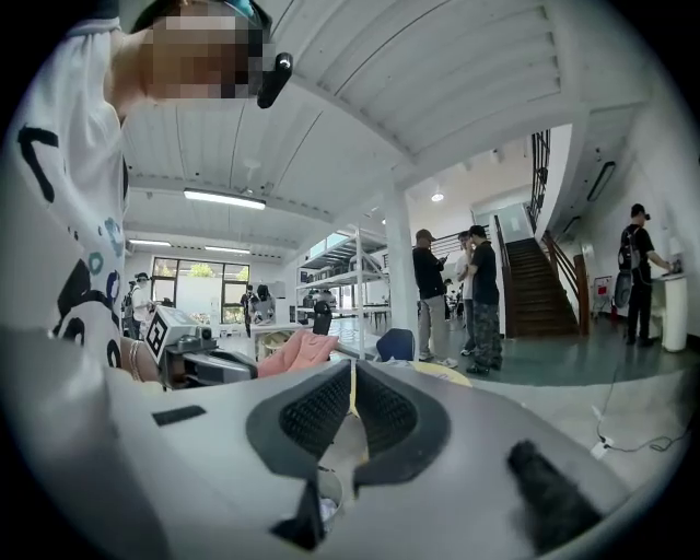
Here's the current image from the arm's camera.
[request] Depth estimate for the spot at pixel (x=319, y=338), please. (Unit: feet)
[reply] 4.4 ft
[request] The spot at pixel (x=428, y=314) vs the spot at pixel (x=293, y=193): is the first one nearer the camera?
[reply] yes
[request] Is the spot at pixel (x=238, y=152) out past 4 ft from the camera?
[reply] yes
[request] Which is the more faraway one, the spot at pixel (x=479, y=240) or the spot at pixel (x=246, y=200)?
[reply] the spot at pixel (x=246, y=200)
